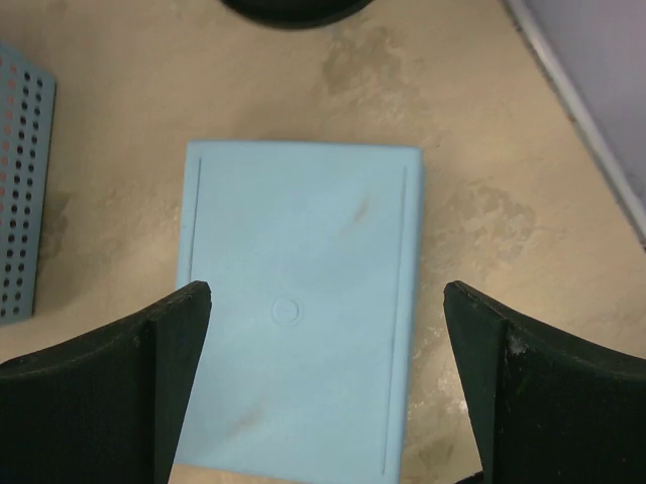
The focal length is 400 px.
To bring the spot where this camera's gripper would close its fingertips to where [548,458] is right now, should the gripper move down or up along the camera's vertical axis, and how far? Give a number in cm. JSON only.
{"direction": "down", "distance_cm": 2.7}

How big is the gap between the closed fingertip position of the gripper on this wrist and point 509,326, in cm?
6.9

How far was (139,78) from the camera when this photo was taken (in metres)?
0.419

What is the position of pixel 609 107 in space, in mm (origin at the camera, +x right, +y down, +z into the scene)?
(258, -130, 362)

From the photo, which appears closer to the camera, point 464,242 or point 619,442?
point 619,442

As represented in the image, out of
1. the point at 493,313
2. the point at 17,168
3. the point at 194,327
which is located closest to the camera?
the point at 493,313

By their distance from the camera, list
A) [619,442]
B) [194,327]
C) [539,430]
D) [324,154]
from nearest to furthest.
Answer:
[619,442]
[539,430]
[194,327]
[324,154]

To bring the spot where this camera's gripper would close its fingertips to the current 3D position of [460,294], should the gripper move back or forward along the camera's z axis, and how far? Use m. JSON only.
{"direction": "back", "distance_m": 0.019}

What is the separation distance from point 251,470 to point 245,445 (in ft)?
0.067

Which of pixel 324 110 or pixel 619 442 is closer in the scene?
pixel 619 442

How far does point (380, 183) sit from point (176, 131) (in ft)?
0.785

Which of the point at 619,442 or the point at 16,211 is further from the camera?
the point at 16,211

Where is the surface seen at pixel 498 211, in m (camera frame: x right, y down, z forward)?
(0.158, -0.034, 0.370)

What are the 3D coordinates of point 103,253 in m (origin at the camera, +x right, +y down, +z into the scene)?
(-0.241, 0.007, 0.419)

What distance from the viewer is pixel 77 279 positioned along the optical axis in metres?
0.423

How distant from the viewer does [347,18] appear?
0.392 meters

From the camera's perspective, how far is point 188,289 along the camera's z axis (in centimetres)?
13.2

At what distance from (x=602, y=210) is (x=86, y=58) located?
1.798 ft

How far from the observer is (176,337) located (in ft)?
0.381

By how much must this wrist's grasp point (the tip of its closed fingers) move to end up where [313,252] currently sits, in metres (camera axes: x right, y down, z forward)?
(-0.011, -0.012, 0.156)

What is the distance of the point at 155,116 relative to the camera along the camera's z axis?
0.416 metres

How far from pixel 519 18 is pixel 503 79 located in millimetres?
61

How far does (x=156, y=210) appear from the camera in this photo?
16.26 inches

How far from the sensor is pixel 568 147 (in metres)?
0.364

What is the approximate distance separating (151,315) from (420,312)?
12.04 inches

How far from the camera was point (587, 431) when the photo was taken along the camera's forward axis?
0.067 m

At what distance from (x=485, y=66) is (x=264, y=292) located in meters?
0.295
